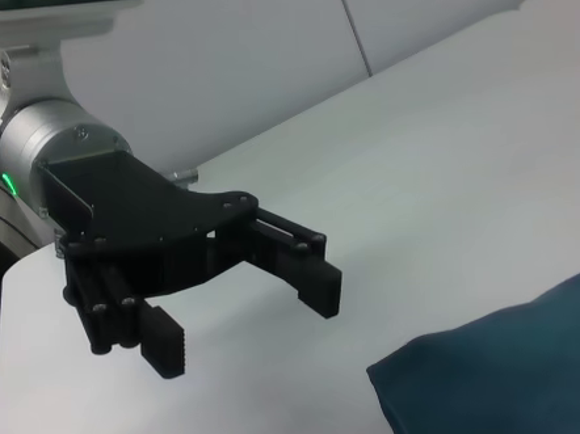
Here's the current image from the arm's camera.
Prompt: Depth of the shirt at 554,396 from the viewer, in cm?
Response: About 37.2cm

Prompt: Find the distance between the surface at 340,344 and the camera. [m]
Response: About 0.473m

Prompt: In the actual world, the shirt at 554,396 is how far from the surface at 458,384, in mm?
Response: About 47mm

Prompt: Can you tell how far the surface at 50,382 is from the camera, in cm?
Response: About 57.1cm

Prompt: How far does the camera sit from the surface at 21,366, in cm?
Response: About 60.9cm

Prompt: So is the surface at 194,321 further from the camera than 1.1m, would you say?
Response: Nope

